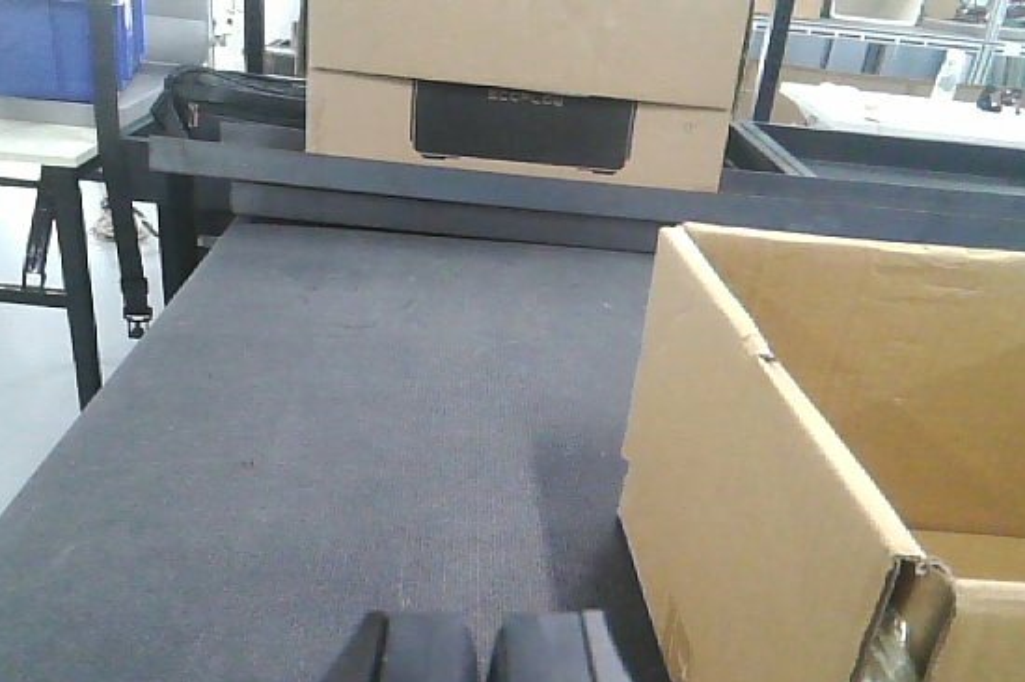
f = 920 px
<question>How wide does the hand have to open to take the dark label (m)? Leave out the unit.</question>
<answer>0.075</answer>
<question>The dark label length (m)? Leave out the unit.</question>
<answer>0.243</answer>
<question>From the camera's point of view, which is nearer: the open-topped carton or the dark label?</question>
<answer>open-topped carton</answer>
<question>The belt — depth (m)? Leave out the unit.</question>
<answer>0.626</answer>
